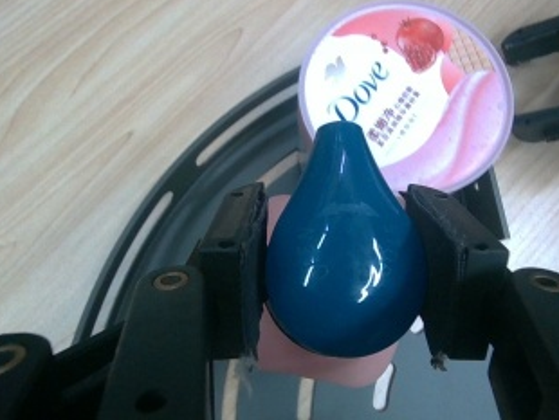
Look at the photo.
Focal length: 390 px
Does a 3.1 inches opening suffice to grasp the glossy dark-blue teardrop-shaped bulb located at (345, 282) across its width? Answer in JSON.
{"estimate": true}
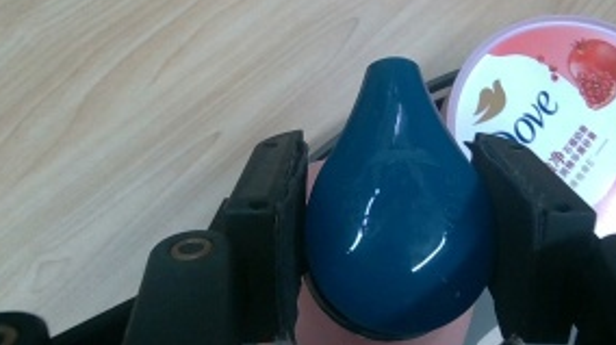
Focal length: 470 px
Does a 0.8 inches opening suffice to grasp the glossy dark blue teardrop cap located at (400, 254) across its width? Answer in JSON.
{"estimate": false}
